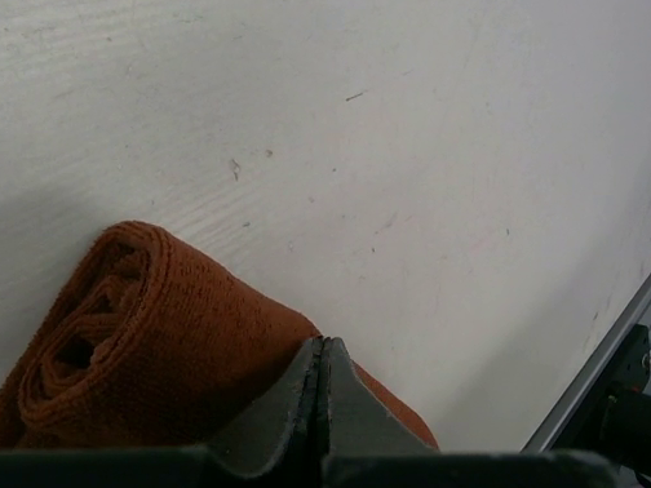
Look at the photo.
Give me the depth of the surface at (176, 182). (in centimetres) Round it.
17 cm

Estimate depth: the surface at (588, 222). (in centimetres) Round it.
37 cm

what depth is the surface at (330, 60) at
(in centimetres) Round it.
20 cm

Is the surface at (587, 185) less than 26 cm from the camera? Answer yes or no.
no

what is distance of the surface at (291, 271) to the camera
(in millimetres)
199 mm

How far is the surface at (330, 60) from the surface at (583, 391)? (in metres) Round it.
0.34 m

